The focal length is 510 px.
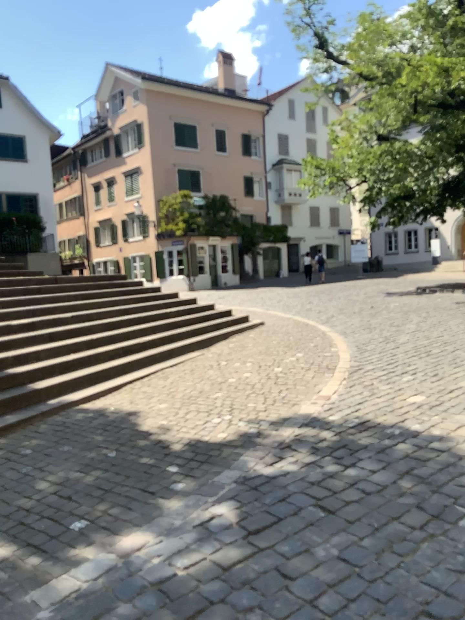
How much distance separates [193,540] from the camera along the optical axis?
2.77 metres

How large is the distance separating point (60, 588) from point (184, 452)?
1669 mm

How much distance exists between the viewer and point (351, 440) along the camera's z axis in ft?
13.4

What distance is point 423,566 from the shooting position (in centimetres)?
239

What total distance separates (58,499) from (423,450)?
2.59m

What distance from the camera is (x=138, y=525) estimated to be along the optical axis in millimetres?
2969

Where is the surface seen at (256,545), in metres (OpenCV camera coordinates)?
(0.12, 1.23, 2.67)

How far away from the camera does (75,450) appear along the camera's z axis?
4121 millimetres

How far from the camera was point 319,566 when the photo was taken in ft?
8.03

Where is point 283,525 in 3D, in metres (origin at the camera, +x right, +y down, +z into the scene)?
(0.28, 1.21, 2.85)

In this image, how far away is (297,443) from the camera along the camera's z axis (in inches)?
161

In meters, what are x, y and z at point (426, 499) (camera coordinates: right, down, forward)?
(1.14, 1.13, 3.04)

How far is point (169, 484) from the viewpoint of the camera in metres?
3.50

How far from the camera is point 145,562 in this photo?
2.61m
